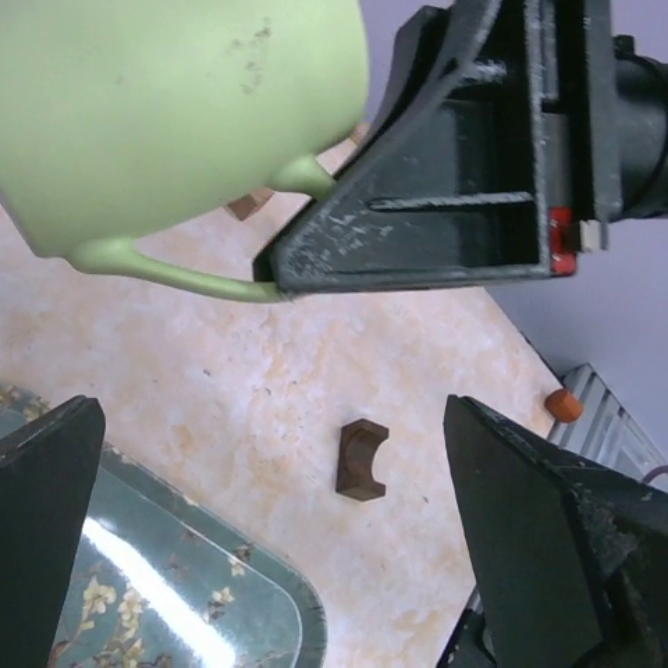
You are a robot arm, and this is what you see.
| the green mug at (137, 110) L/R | left |
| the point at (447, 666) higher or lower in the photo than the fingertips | lower |
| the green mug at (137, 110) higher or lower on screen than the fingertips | higher |
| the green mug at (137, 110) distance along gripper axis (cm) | 5 |
